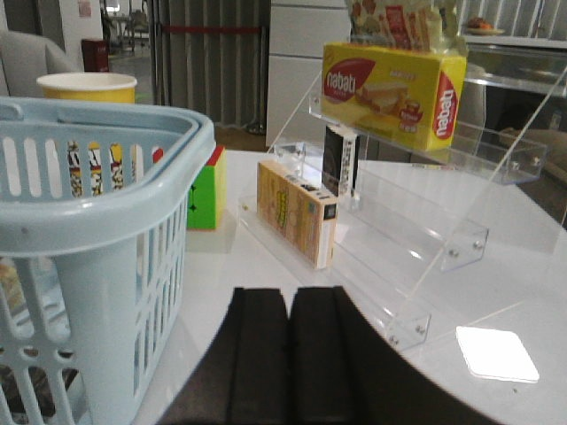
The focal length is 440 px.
### How far away from the viewer does the spot at <29, 112> sit?
About 39.1 cm.

### How far away from the viewer does the spot at <84, 173> sit?
About 40.1 cm.

### Between the spot at <168, 388> and the spot at <274, 399>, how far is it?
About 30.2 cm.

### What distance separates the spot at <474, 289> from the camera?
About 48.6 cm.

### Is the distance from the camera to the spot at <274, 399> smaller than the distance from the camera to the spot at <68, 405>? Reply YES or NO.
YES.

### Is the spot at <305, 181> out past 20 cm from the camera? Reply YES or NO.
YES.

### How much distance lies between the spot at <474, 289> and the spot at <68, 405>, point to point?
About 40.8 cm.

